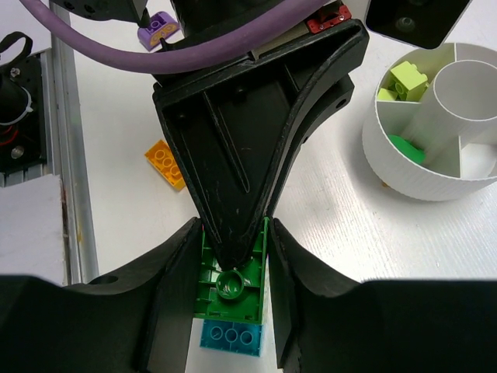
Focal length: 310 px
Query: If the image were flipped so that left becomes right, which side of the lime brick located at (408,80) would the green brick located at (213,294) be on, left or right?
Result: Right.
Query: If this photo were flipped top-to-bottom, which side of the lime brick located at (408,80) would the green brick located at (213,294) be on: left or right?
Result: Left.
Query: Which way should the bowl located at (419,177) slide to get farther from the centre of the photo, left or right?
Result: Right.
